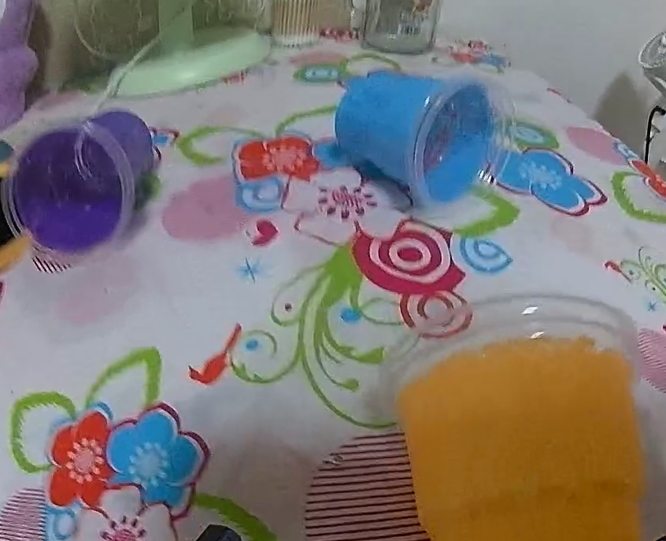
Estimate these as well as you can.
Prompt: Work out how far the spot at pixel 391,307 is from the camera's viewpoint.
Response: 20cm

Prompt: How far does the spot at pixel 543,228 lie from the point of view of this shot?
Response: 25cm

Prompt: Need depth of the spot at pixel 518,38 from the camera.
Response: 63cm

Prompt: Range to the spot at pixel 107,66?
Response: 53cm

Prompt: The spot at pixel 305,313: more than 41cm from the lens or not? True or false?
Response: false

Prompt: Find the real distance, not the image one, between the spot at pixel 107,66 and the spot at pixel 543,228.
Response: 55cm

